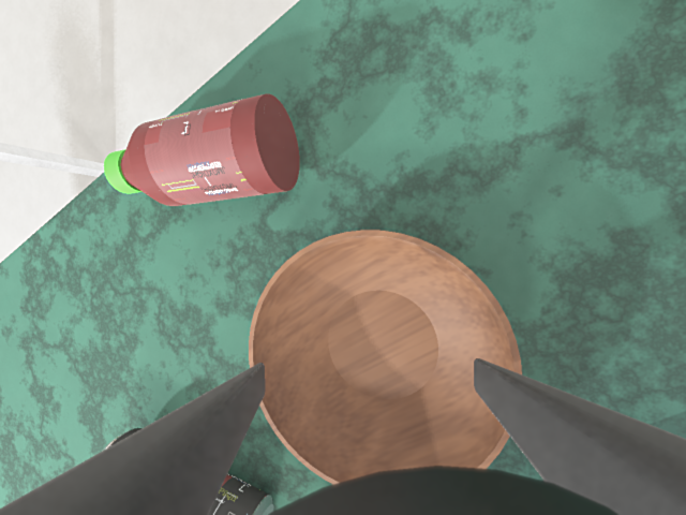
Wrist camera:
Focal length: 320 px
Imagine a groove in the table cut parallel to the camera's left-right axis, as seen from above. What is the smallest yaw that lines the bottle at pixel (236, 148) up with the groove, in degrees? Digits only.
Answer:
5
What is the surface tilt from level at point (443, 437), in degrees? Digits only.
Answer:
43
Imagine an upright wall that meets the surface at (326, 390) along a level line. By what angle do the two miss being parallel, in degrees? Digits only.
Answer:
57
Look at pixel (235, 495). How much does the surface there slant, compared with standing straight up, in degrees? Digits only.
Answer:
1
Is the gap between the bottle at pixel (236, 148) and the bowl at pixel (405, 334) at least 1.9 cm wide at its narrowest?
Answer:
yep
